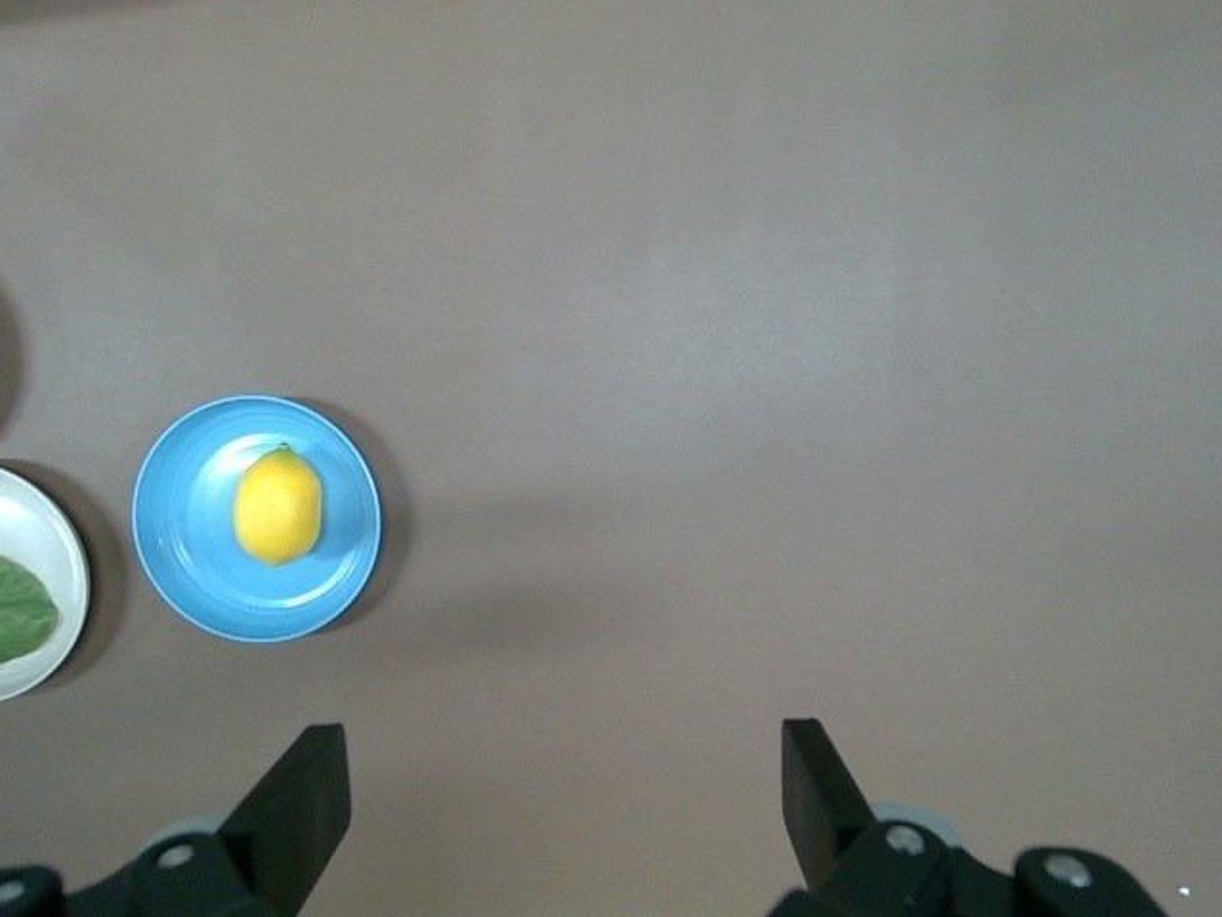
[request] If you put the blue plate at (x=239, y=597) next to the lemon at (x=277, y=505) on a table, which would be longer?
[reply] the blue plate
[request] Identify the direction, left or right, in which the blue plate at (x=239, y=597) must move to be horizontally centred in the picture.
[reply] right
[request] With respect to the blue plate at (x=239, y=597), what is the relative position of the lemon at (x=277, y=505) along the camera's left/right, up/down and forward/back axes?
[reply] right 58 millimetres, then up 79 millimetres, then back 58 millimetres
